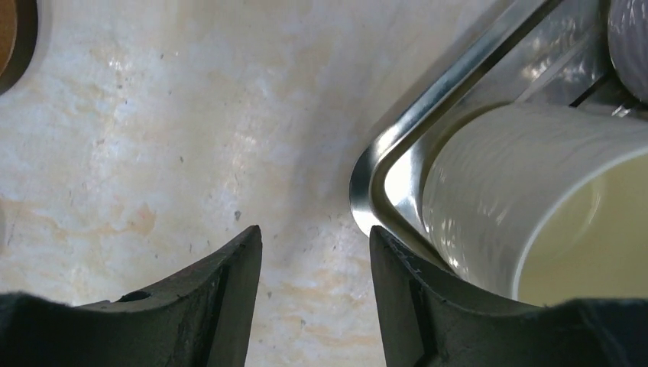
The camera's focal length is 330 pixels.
1. Based on this photo, what's the distance between the spot at pixel (92, 181) and the spot at pixel (343, 21)?
1. 2.4 inches
2. 4.0 inches
3. 1.5 inches
4. 6.5 inches
4
2. Tell me: the spot at pixel (72, 196) or the spot at pixel (343, 21), which is nearer the camera?
1. the spot at pixel (72, 196)
2. the spot at pixel (343, 21)
2
3. If I drew a straight line from the spot at pixel (249, 306) to the spot at pixel (468, 92), how long would it be?
1. 5.9 inches
2. 3.6 inches
1
4. does the camera sit more than 10 inches from the spot at pixel (325, 232)
1. No
2. Yes
1
5. Depth estimate for the spot at pixel (92, 181), please.
1. 3.5 inches
2. 7.4 inches
2
6. Camera-to-spot at pixel (249, 306) range?
1. 1.8 inches
2. 2.9 inches
3. 4.8 inches
4. 1.1 inches
3
7. how far away is the spot at pixel (157, 149) from the camera in this shot
1. 3.6 inches
2. 7.2 inches
3. 14.4 inches
2
